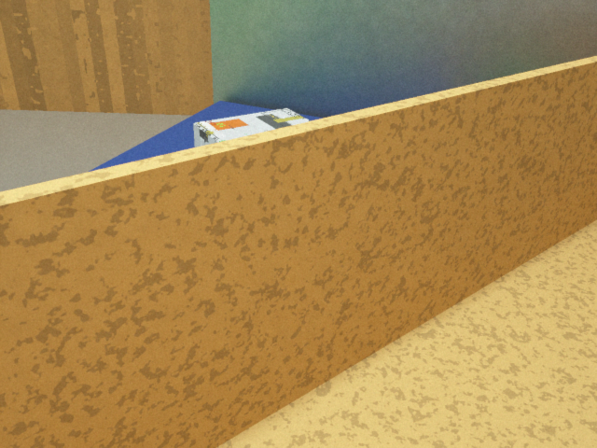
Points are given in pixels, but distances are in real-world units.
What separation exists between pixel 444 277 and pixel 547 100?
3.79 inches

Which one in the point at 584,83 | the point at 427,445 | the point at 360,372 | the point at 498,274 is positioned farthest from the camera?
the point at 498,274

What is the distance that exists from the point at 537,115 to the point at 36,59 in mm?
3376

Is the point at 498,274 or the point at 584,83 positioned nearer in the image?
the point at 584,83

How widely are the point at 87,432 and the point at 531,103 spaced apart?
0.725 feet

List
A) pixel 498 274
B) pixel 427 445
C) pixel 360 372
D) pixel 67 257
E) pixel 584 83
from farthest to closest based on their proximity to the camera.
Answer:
pixel 498 274 > pixel 584 83 > pixel 360 372 > pixel 427 445 > pixel 67 257

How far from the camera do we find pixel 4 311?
0.12 meters

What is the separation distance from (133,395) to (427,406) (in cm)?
12.1

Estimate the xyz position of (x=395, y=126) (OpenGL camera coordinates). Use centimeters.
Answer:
(3.4, 3.4, -18.6)

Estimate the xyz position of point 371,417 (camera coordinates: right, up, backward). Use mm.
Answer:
(29, -78, -214)

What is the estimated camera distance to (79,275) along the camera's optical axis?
13.2 cm

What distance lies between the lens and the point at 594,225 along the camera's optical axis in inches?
14.25

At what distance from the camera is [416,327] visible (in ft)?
0.86

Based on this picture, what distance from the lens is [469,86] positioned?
0.703 ft

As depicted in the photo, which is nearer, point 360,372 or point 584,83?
point 360,372

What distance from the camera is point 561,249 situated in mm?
333

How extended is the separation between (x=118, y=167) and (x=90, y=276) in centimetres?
2.8

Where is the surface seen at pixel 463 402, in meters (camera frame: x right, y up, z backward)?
(0.069, -0.075, -0.222)

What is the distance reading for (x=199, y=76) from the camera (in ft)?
10.32

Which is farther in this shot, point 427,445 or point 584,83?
point 584,83

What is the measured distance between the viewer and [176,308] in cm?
15.7

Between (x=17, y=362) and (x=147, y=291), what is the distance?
36mm

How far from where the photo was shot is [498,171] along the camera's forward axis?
0.25 metres
